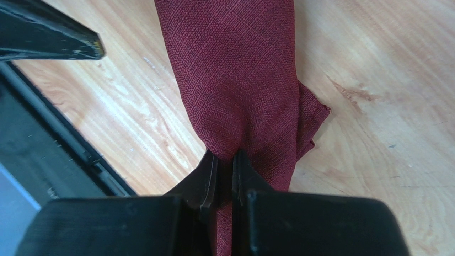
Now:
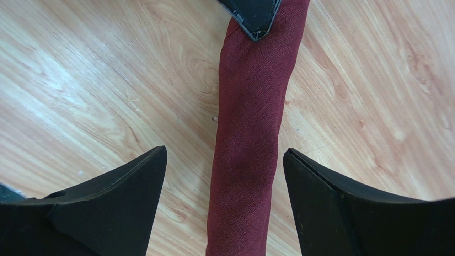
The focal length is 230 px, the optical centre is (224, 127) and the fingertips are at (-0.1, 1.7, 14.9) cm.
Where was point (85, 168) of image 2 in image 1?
[134, 147]
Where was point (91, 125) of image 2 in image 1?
[133, 111]
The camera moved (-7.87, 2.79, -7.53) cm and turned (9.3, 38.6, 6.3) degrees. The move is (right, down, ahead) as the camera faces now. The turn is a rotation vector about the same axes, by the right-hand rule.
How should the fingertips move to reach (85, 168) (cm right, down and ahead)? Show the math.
In image 1: (134, 147)
Lens distortion: small
Without the rotation = (134, 147) rotated by (-9.3, -38.6, -6.3) degrees = (-180, 256)
Disparity in x = -180 - 85 = -265 px
Pixels from centre = -180 - 224 = -404 px
Depth = (focal length * move right - pixels from centre * move ahead) / disparity = (230 * (-7.87) - (-404) * (-7.53)) / (-265) = (-1810.1 - 3042.12) / (-265) = -4852.22 / (-265) = 18.3 cm
Right of the camera = (x - centre x) * depth / focal length = (85 - 224) * 18.3 / 230 = -11.1 cm
Down from the camera = (y - centre y) * depth / focal length = (168 - 127) * 18.3 / 230 = 3.3 cm
Offset = (right, down, depth) - fingertips = (-11.1, 3.3, 18.3) - (-0.1, 1.7, 14.9) = (-11.0, 1.6, 3.4) cm
If I closed now, would that point be between the fingertips? no
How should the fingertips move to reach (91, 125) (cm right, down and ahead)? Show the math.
In image 1: (133, 111)
Lens distortion: small
Without the rotation = (133, 111) rotated by (-9.3, -38.6, -6.3) degrees = (-180, 186)
Disparity in x = -180 - 91 = -271 px
Pixels from centre = -180 - 224 = -404 px
Depth = (focal length * move right - pixels from centre * move ahead) / disparity = (230 * (-7.87) - (-404) * (-7.53)) / (-271) = (-1810.1 - 3042.12) / (-271) = -4852.22 / (-271) = 17.9 cm
Right of the camera ~ -10.5 cm
Down from the camera ~ -0.1 cm
Offset = (right, down, depth) - fingertips = (-10.5, -0.1, 17.9) - (-0.1, 1.7, 14.9) = (-10.4, -1.8, 3.0) cm
If I closed now, would that point be between the fingertips? no
